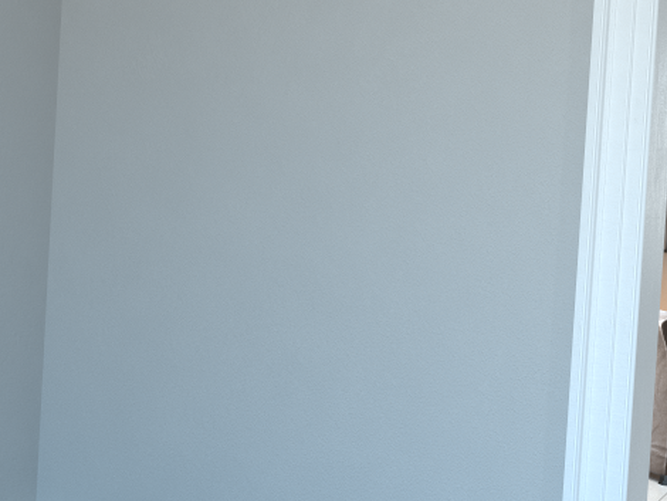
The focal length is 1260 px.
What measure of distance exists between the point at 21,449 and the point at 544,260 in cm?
159

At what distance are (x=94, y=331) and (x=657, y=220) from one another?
61.0 inches

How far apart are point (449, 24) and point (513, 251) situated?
56 cm

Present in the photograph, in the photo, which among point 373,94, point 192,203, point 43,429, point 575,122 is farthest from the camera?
point 43,429

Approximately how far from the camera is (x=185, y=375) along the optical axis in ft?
11.2

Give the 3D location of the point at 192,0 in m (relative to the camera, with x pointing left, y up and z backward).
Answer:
(0.38, 0.68, -3.37)

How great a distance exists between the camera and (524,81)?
9.81ft

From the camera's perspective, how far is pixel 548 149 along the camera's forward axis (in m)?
2.97

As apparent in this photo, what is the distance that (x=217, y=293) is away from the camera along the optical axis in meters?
3.36

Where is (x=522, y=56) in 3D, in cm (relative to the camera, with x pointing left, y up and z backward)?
(-44, 46, -299)

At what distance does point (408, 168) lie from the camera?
3121 millimetres

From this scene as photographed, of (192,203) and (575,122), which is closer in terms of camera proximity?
(575,122)

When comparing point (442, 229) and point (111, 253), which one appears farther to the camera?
point (111, 253)

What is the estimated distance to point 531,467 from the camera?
119 inches

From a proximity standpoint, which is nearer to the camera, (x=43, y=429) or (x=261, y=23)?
(x=261, y=23)

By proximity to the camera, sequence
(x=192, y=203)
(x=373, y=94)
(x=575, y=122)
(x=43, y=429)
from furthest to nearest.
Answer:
(x=43, y=429) → (x=192, y=203) → (x=373, y=94) → (x=575, y=122)

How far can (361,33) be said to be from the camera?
3162 millimetres

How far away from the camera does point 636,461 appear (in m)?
2.98

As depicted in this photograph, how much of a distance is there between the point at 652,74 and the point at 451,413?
3.00 ft

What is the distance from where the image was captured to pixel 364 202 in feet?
10.4

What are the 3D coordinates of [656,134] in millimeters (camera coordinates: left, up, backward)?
(-719, 264, -2921)

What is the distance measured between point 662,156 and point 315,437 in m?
1.09

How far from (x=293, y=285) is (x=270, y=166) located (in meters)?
0.32
